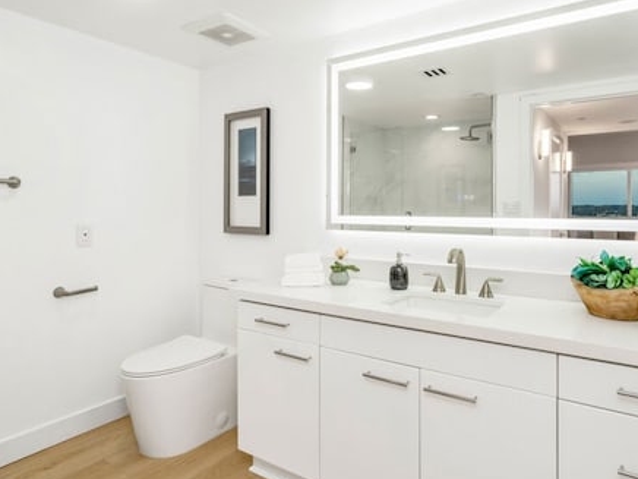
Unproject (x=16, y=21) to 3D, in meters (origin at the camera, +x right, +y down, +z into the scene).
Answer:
(-1.50, -1.09, 2.21)

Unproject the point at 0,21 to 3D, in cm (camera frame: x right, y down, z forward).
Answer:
(-154, -107, 216)

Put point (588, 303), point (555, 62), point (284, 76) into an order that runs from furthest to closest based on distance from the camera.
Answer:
point (284, 76) > point (555, 62) > point (588, 303)

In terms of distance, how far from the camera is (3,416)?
2.29 m

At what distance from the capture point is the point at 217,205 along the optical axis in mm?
3016

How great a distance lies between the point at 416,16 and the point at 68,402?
2.76 meters

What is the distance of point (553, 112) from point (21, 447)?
9.85ft

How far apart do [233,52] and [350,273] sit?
1.55 m

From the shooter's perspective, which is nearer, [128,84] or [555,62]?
[555,62]

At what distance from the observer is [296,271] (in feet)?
7.29

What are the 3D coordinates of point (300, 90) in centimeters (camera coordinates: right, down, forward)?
(-10, -89, 254)

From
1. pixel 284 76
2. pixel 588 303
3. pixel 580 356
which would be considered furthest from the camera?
pixel 284 76

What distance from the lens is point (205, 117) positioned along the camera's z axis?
120 inches

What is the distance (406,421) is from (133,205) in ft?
6.80

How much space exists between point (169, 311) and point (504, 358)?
2261 millimetres

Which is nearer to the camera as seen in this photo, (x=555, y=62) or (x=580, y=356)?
(x=580, y=356)

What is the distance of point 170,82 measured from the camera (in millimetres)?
2910

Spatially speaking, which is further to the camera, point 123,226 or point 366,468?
point 123,226

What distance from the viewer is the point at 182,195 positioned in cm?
305

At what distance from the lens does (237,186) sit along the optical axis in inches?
112

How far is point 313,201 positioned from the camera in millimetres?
2528

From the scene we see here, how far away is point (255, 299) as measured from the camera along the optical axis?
6.69 ft

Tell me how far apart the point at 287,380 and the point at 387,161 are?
119cm
